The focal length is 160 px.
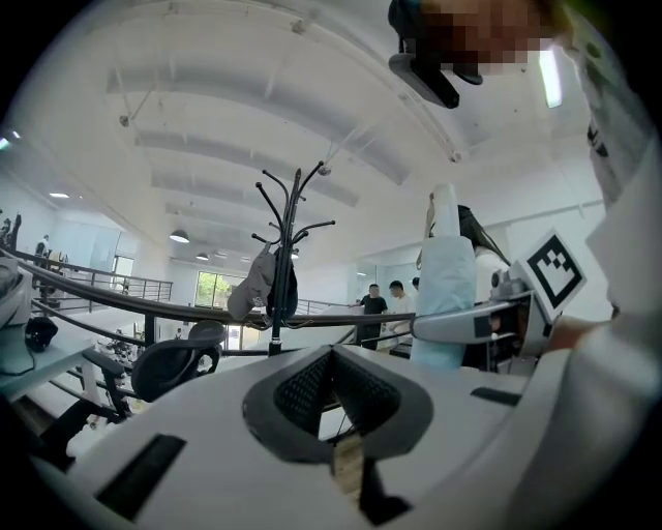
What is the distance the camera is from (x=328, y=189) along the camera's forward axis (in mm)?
3565

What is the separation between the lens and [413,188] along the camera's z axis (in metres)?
2.788

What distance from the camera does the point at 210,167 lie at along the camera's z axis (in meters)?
2.651

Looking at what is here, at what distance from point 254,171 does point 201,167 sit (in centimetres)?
131.7

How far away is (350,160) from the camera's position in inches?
98.22

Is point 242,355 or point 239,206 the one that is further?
point 239,206

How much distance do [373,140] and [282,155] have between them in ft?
5.815

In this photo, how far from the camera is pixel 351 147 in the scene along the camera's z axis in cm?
228.1

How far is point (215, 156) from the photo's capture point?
237.1 cm

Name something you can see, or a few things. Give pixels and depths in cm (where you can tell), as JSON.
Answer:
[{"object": "umbrella", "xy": [444, 286], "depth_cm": 14.2}, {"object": "black office chair", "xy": [171, 365]}, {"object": "curved railing", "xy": [124, 301]}, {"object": "black coat stand", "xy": [286, 248], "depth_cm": 60.6}]

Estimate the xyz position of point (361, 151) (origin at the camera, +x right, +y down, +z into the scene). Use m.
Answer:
(0.537, -1.996, 2.349)

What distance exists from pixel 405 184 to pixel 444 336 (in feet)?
11.932

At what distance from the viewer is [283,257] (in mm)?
599

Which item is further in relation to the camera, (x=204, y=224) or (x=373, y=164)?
(x=204, y=224)

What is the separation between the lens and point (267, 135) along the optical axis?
219.0cm

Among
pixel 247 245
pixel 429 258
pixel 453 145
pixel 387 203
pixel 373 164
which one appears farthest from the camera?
pixel 247 245

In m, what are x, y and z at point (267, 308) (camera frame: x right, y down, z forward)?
(-0.239, 0.164, 0.553)

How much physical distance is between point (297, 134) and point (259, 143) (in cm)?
79.1
